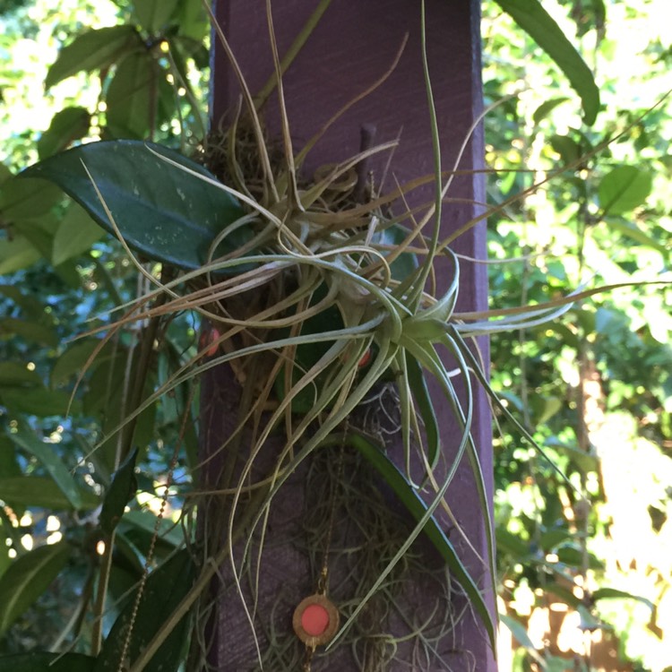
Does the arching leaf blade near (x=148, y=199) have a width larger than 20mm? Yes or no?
yes
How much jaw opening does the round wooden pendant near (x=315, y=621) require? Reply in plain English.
I'd say 18mm.
